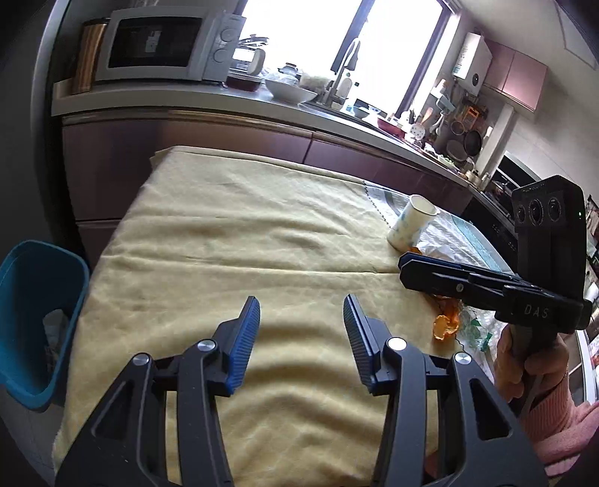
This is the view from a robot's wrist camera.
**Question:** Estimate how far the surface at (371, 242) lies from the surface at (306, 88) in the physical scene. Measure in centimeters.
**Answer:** Roughly 95.2 cm in a straight line.

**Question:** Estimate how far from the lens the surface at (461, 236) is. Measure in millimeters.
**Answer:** It's about 501 mm away.

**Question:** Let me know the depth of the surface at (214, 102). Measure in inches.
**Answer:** The depth is 17.2 in.

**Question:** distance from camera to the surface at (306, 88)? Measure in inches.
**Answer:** 36.1 in.

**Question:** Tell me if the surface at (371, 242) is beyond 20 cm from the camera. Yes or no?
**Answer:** yes

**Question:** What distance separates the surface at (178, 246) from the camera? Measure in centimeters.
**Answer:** The surface at (178, 246) sits about 18.6 cm away.

